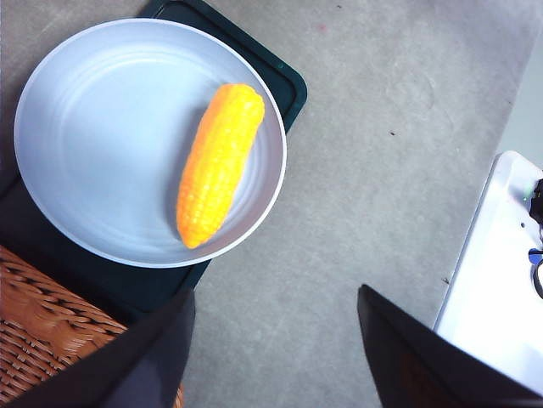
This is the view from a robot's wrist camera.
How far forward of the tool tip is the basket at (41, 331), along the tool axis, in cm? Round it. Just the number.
11

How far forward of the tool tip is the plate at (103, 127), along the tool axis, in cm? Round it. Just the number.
21

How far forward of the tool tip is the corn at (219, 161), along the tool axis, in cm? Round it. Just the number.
18

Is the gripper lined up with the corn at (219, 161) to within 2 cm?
No

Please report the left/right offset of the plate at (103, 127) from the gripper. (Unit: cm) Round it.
14 to the left

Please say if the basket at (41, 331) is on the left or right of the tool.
left

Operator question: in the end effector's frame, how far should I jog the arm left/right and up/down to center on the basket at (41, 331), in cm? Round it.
16 to the left, 10 down

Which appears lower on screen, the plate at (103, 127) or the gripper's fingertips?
The gripper's fingertips

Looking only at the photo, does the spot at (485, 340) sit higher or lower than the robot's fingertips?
Lower

